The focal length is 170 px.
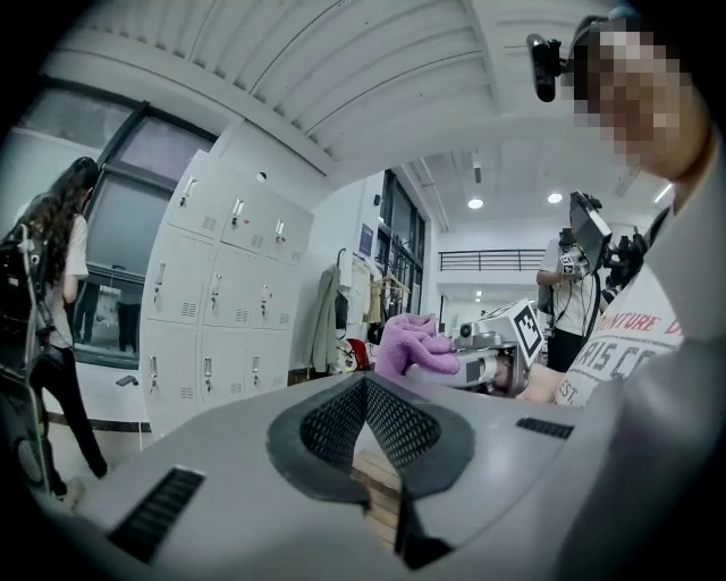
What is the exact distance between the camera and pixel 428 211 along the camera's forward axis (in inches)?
228.60

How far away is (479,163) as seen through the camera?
136.40 inches

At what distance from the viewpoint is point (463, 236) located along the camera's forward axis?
6469 mm

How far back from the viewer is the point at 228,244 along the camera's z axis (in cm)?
80.2

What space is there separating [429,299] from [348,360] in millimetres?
4719

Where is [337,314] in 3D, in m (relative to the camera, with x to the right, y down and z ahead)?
(-0.279, 0.272, 1.765)

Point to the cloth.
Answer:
(414,347)

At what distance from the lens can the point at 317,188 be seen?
1.865 metres

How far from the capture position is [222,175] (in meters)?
0.709

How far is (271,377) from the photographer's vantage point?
1.031 meters

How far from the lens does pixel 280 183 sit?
1.482 meters

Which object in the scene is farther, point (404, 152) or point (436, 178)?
point (436, 178)

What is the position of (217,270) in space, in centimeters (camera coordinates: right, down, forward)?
(-79.8, -10.0, 76.2)

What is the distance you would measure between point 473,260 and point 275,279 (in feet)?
23.493

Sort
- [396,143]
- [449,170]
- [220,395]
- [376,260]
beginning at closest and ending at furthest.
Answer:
[220,395], [396,143], [376,260], [449,170]

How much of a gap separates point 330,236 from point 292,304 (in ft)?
3.874

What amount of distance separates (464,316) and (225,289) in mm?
8090

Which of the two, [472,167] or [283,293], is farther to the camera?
[472,167]
